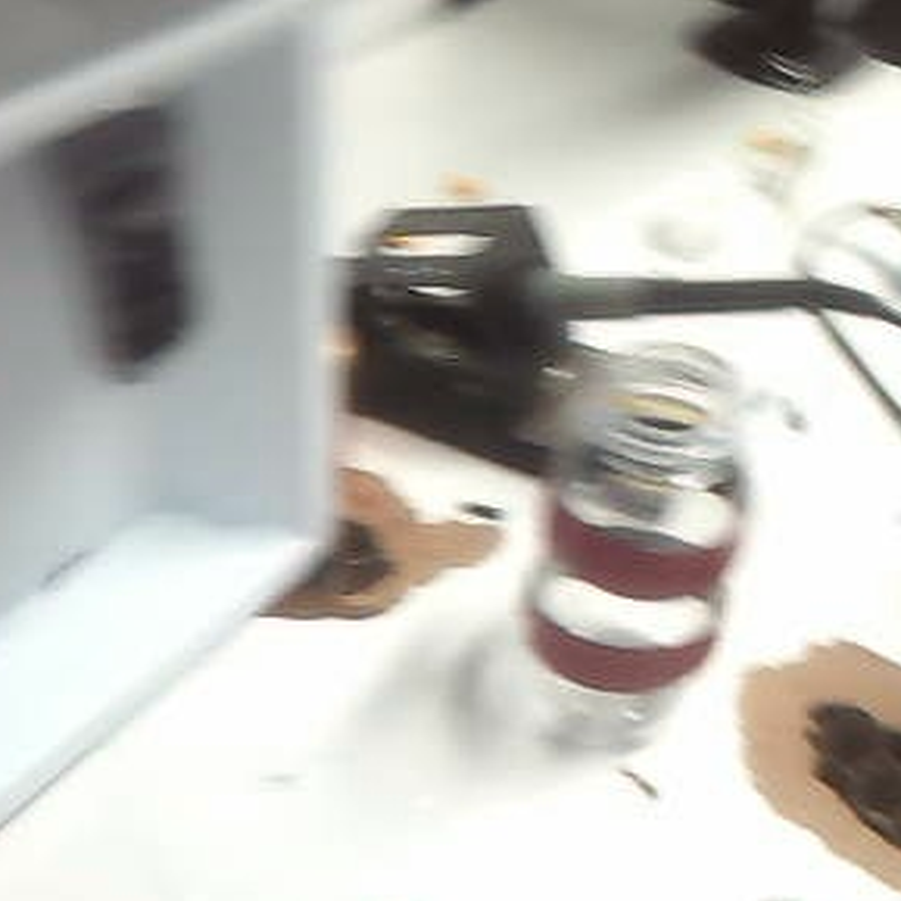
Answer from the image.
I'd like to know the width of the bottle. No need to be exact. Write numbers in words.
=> Five centimetres.
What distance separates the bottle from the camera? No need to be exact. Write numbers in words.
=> Thirty-nine centimetres.
